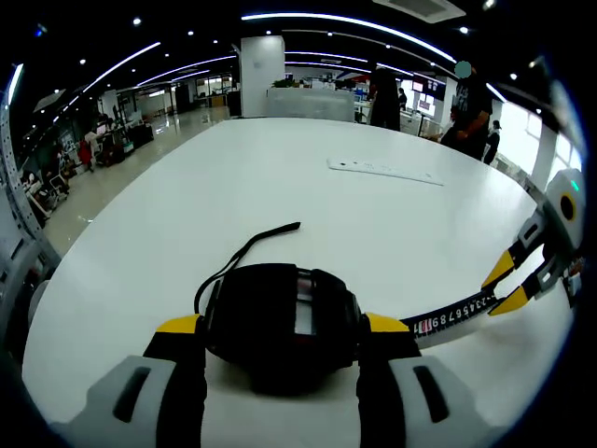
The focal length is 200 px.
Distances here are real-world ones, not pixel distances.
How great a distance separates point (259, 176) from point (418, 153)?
580 millimetres

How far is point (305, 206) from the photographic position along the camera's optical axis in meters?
0.28

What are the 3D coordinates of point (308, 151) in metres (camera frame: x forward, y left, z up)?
(0.465, -0.050, 0.194)

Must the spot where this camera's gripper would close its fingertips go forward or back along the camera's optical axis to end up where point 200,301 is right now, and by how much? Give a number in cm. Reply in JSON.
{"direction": "forward", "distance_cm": 5.0}

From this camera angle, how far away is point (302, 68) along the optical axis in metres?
4.40

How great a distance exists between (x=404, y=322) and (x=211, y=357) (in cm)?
16.8

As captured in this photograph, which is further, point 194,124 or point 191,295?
point 194,124

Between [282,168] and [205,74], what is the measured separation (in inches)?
247.68

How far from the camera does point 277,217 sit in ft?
0.85

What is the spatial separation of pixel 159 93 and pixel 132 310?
6514 millimetres

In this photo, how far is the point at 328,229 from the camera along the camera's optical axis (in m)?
0.24

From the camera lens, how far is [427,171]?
16.78 inches

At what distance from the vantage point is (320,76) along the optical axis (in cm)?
446.4

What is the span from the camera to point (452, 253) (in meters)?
0.21

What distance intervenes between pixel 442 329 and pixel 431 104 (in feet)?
18.89

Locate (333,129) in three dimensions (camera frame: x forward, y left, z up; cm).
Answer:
(68.9, -17.8, 39.2)

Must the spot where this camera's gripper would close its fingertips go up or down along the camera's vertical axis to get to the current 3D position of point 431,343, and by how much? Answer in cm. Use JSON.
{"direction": "down", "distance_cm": 4.7}

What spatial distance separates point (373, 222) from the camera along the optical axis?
25.5cm

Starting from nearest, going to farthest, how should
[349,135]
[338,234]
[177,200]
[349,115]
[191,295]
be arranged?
[191,295]
[338,234]
[177,200]
[349,135]
[349,115]

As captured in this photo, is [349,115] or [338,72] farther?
[338,72]

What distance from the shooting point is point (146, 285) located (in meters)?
0.17

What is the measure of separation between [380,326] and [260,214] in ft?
0.70

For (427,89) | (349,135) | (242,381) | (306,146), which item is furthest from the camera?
(427,89)

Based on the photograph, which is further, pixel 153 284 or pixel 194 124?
pixel 194 124

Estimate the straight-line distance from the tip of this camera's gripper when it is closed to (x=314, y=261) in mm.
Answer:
96

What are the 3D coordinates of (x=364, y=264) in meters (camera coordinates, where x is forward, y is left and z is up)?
(0.201, -0.083, -0.038)

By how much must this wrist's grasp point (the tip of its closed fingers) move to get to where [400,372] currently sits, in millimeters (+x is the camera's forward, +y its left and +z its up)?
(-65, -39, 4)
